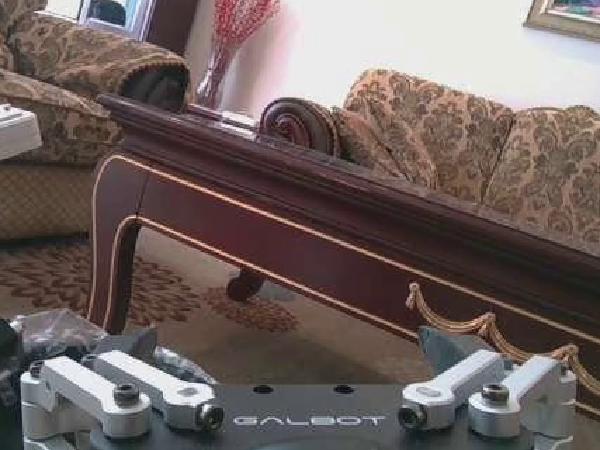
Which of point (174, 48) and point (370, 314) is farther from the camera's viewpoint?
point (174, 48)

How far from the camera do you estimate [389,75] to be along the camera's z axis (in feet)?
8.571

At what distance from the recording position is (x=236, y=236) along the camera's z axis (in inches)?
36.44

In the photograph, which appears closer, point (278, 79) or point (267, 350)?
point (267, 350)

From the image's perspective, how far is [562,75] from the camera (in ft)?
8.583

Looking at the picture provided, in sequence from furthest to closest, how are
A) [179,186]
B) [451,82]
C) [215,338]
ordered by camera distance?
[451,82], [215,338], [179,186]

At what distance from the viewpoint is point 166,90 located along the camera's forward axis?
176.3cm

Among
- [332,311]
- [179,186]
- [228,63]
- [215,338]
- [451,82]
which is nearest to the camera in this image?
[179,186]

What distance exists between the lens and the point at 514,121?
8.110ft

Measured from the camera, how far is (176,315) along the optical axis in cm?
141.6

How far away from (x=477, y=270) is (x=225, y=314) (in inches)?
35.34

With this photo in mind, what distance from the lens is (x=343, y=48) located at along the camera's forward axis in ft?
9.651

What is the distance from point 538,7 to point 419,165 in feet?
3.857

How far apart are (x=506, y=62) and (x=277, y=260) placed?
222.8cm

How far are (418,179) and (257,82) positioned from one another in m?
1.396

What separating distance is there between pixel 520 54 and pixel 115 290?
7.723 ft

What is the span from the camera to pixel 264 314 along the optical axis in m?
1.654

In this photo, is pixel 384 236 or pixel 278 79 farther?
pixel 278 79

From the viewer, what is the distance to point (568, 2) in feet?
8.497

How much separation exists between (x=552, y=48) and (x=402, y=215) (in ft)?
7.342

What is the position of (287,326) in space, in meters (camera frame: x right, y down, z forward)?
(-0.038, 0.297, 1.612)

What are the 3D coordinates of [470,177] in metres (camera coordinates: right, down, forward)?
(0.741, -0.207, 2.450)

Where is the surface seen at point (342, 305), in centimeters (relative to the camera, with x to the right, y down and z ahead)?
(6.5, 12.6, 87.1)
